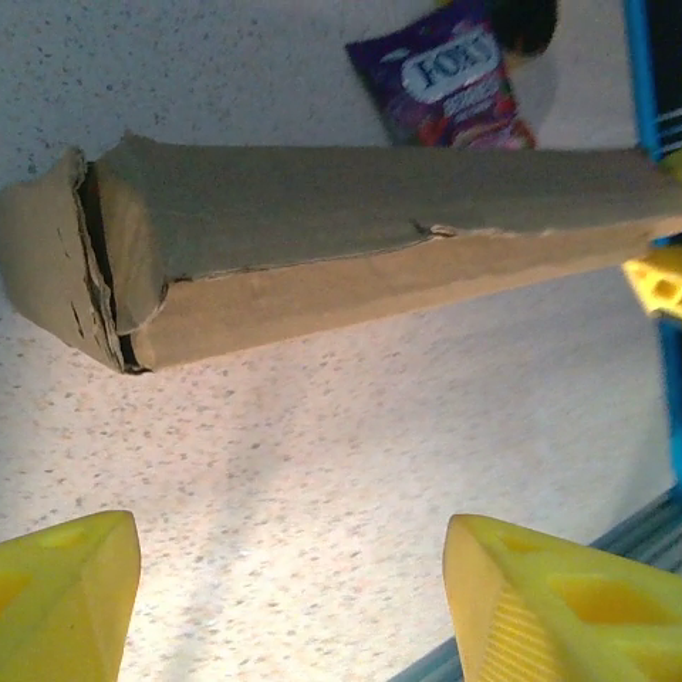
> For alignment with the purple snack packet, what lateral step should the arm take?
11.5 cm to the right.
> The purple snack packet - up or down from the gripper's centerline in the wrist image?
Up.
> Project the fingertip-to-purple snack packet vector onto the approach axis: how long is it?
37.3 cm.
